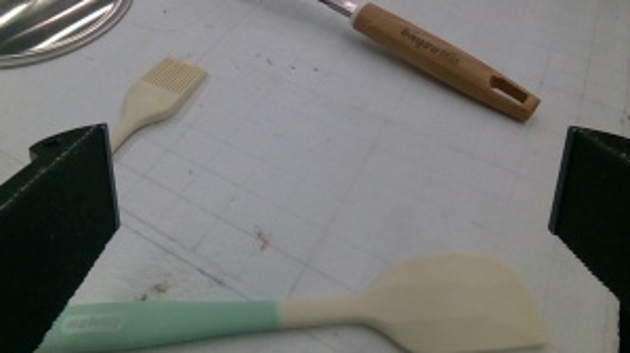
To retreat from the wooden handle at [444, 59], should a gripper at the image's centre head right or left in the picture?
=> left
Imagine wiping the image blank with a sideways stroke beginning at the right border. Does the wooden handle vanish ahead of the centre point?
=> yes
